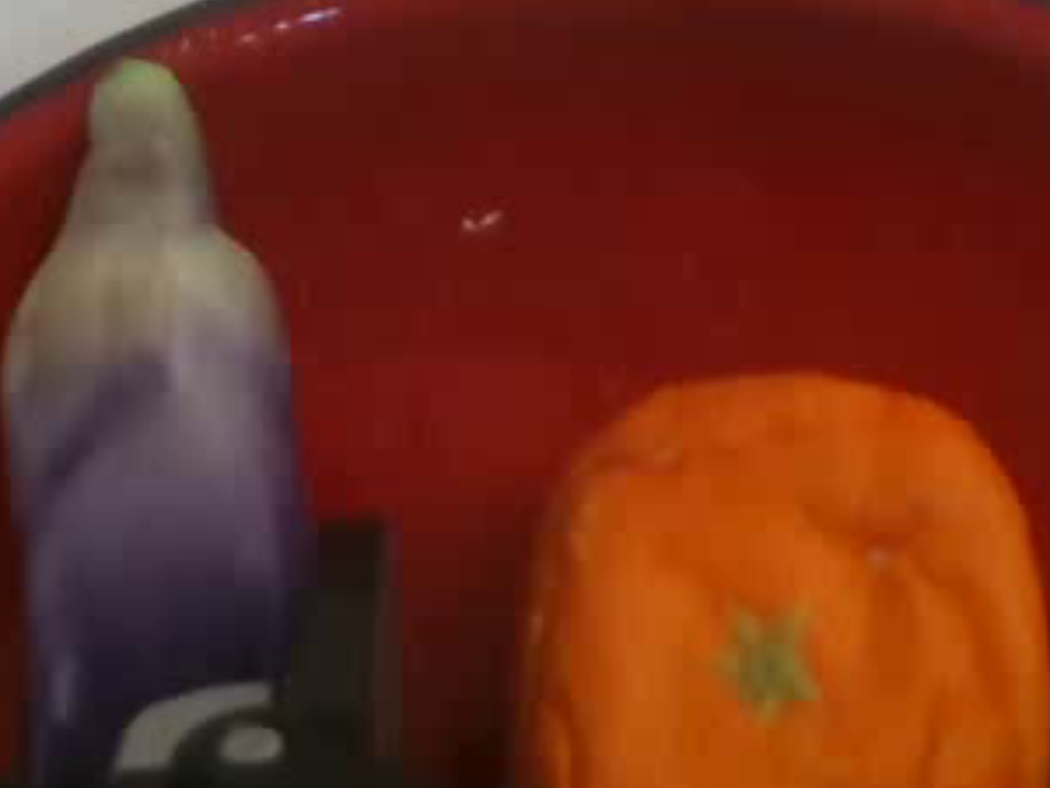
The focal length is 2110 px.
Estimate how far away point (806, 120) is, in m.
0.24
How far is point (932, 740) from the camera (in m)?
0.18
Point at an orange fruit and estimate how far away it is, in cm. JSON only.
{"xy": [782, 628], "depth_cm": 19.0}
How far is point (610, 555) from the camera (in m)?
0.19
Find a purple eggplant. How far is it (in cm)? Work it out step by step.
Location: (152, 425)
Edges: (6, 430), (288, 402)
Apparent size = √((288 − 6)² + (430 − 402)²) = 283 px
Actual size ≈ 2.9 cm
Depth = focal length × actual size / apparent size = 2110 × 2.9 / 283 = 21.6 cm
